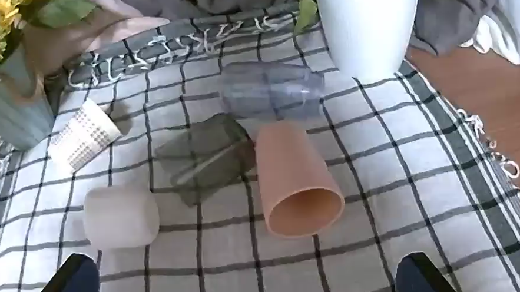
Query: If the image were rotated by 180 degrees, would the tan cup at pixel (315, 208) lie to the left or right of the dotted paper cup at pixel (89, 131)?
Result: Left.
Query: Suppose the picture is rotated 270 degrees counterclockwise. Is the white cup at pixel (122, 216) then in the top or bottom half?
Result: Top.
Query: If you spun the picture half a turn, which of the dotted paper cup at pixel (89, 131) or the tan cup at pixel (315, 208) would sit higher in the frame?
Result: The tan cup.
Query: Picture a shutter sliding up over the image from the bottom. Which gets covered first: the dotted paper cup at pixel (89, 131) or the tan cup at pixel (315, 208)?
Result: The tan cup.
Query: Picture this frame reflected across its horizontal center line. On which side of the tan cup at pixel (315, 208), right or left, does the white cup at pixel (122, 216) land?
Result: Left.
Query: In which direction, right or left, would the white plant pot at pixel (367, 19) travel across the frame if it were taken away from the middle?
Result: Right.
